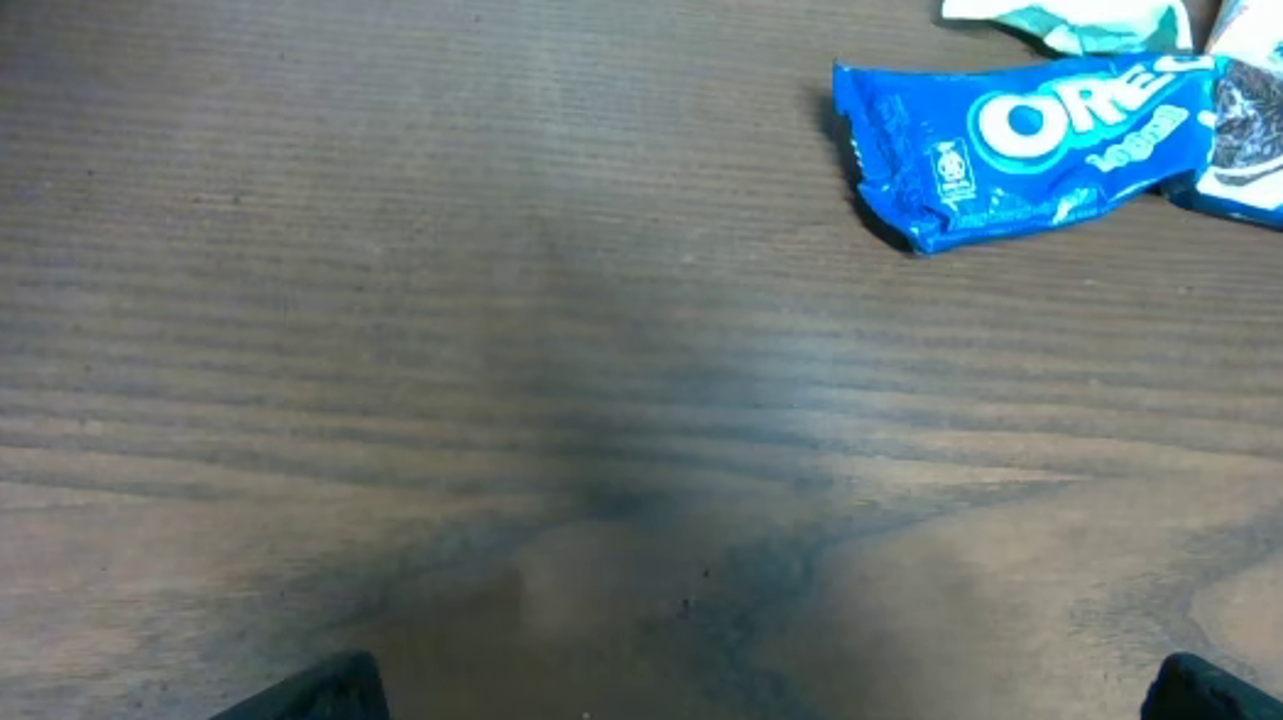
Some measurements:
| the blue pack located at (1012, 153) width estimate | 5cm |
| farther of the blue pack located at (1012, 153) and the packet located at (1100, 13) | the packet |
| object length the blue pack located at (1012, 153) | 10cm |
